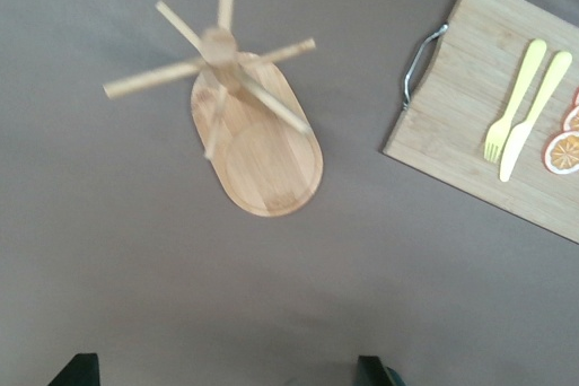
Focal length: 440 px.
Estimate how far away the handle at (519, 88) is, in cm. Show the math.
Real size ≈ 10.1 cm
Edges: (507, 118), (540, 40)
Apparent size = √((540 - 507)² + (118 - 40)²) = 85 px
Depth = focal length × real size / apparent size = 440 × 10.1 / 85 = 52.3 cm
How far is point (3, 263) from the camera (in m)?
0.61
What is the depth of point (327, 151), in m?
0.59
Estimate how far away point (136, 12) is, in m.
0.55
